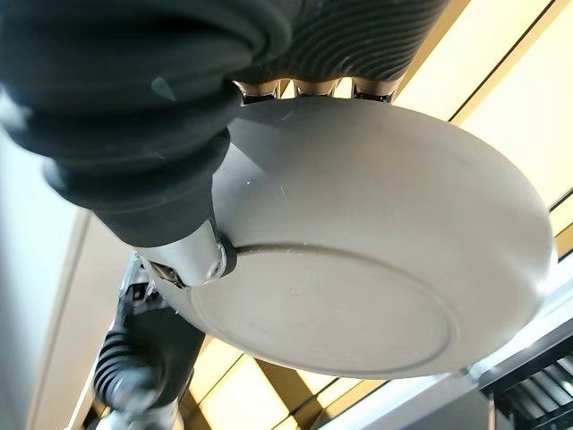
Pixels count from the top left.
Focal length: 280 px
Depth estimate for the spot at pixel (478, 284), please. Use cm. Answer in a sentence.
The range from the camera to the spot at pixel (478, 284) is 10.8 cm.

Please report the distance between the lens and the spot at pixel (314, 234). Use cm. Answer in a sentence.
The camera depth at the spot at pixel (314, 234) is 9.9 cm.

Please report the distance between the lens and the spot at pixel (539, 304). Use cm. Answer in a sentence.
The camera depth at the spot at pixel (539, 304) is 12.5 cm.

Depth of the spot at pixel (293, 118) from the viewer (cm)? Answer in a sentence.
From the viewpoint of this photo, the spot at pixel (293, 118) is 9.8 cm away.

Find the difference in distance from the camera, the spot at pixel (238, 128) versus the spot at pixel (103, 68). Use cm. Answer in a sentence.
The spot at pixel (238, 128) sits deeper in the scene than the spot at pixel (103, 68), by 5.8 cm.

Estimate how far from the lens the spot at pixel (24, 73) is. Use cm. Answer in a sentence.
In this image, the depth of the spot at pixel (24, 73) is roughly 4.1 cm.

